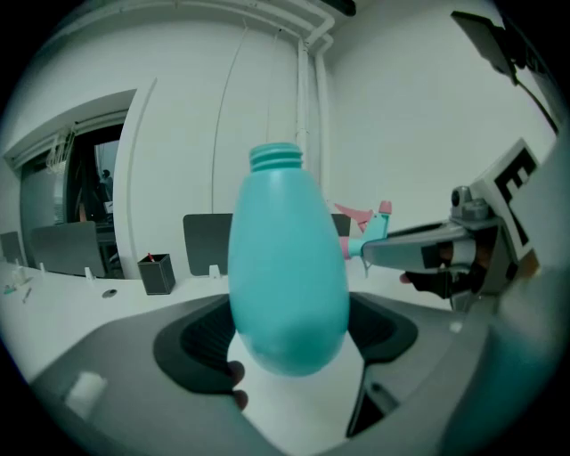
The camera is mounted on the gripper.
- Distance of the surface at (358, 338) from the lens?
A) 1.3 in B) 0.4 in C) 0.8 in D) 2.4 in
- D
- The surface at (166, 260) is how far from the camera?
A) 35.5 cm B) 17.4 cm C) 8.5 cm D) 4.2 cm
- A
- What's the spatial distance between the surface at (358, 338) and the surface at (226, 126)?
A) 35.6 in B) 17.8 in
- A
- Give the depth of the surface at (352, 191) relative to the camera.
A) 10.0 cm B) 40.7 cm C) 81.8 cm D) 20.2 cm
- C
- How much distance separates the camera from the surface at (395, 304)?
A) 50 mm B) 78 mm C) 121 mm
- A
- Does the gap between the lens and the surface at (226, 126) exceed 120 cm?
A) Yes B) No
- B
